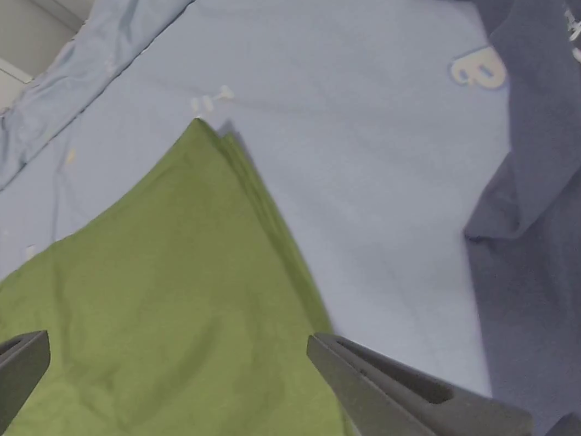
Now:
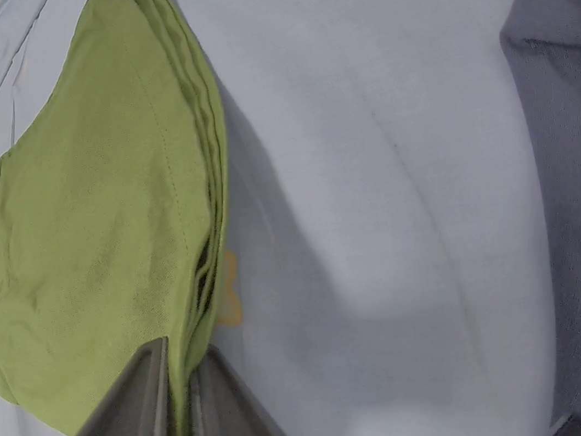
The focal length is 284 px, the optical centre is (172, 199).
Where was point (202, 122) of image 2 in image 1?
[283, 265]
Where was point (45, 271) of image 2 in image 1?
[123, 357]
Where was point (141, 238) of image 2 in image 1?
[239, 338]
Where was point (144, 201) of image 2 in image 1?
[239, 313]
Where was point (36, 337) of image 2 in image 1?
[107, 413]
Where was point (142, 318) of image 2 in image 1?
[239, 394]
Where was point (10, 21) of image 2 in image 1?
[52, 106]
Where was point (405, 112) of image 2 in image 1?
[405, 271]
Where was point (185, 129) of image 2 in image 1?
[273, 269]
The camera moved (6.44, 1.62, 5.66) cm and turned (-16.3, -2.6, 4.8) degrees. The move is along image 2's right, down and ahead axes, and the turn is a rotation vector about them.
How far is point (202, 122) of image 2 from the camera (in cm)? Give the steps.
In image 1: (283, 265)
Lens distortion: too large to triangulate
Depth by eye ≈ 10.7 cm
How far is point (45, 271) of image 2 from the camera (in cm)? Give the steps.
In image 1: (123, 357)
Lens distortion: too large to triangulate
Depth by eye ≈ 17.8 cm
